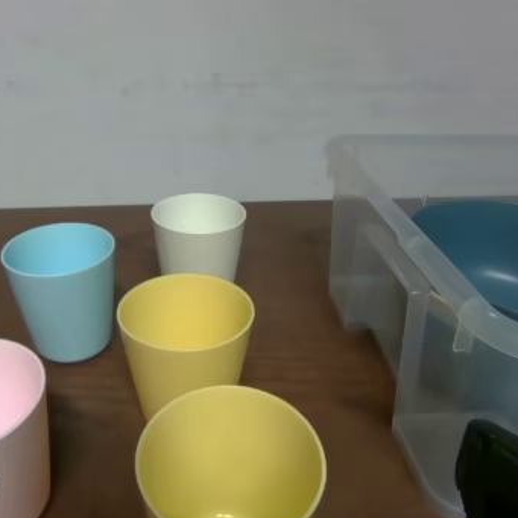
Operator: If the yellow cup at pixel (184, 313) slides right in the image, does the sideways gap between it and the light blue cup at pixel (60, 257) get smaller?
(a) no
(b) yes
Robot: a
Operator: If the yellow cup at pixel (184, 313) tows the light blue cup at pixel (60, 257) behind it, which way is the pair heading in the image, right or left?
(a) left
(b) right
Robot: b
